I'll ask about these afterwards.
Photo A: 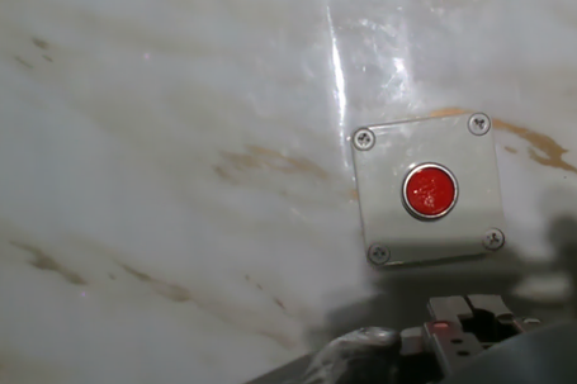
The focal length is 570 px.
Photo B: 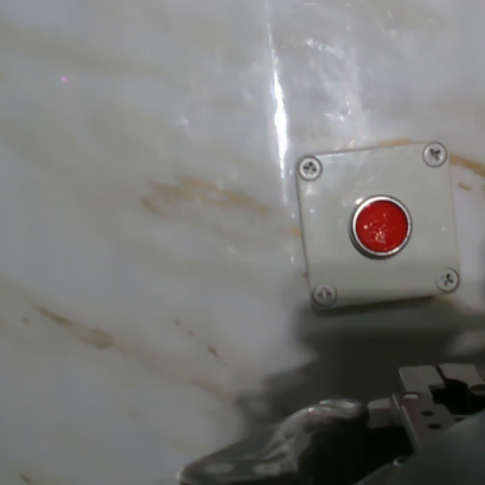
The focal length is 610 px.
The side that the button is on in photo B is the right.
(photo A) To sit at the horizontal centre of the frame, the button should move left.
